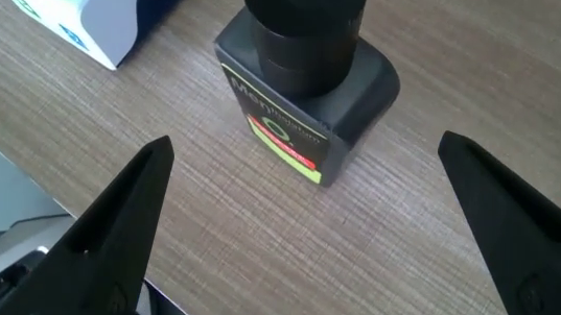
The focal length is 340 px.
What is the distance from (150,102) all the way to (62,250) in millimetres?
170

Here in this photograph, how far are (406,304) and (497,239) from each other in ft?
0.391

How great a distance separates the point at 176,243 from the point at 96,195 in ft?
0.201

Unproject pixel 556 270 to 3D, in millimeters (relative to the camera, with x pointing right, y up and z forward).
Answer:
(56, -23, 69)

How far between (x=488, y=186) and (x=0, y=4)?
1.097 ft

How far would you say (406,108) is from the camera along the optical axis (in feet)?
0.713

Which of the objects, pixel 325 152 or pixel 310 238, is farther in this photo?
pixel 310 238

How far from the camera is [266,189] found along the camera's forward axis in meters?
0.209

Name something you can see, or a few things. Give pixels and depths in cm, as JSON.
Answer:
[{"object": "black pump bottle", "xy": [310, 112], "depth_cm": 11.2}]

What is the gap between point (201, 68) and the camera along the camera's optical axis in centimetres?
23.2

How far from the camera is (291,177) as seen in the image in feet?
0.689

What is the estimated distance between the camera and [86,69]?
23.7 centimetres

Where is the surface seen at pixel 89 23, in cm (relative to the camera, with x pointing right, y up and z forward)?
(-10.7, 7.5, 19.1)

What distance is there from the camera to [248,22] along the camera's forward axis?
0.119 meters

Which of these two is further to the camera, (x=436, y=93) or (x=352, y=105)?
(x=436, y=93)

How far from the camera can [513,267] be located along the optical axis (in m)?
0.082

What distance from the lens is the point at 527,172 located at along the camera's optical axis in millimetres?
204

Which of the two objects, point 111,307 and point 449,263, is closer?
point 111,307
